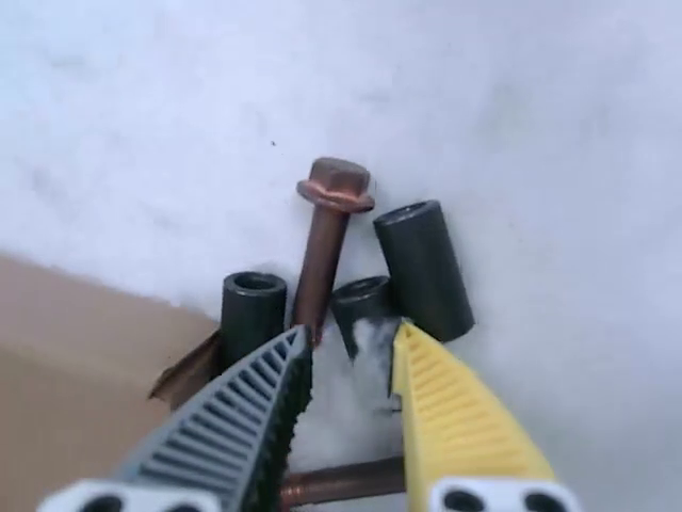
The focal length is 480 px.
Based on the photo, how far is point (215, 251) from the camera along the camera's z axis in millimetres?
154

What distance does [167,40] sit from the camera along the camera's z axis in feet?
0.469

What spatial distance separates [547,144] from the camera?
129mm

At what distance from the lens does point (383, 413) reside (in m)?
0.153

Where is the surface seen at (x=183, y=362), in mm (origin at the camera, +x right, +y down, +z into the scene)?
(-41, 28, 126)

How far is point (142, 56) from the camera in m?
0.145

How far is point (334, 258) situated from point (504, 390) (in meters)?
0.065

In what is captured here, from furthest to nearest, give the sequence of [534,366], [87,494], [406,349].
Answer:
[534,366] > [406,349] > [87,494]

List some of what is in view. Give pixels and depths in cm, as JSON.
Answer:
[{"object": "bolt", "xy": [341, 483], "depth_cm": 15.2}]

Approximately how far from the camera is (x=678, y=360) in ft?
0.432

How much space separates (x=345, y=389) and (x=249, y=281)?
0.154ft

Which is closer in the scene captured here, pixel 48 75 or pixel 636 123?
pixel 636 123

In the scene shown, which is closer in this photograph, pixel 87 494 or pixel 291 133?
pixel 87 494

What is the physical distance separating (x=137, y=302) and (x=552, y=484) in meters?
0.130

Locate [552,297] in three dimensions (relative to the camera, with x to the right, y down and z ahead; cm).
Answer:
(6.0, 1.2, 13.6)

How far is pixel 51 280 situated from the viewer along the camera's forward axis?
0.522ft

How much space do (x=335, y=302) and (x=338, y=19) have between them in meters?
0.078

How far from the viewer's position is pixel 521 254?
13.5 centimetres
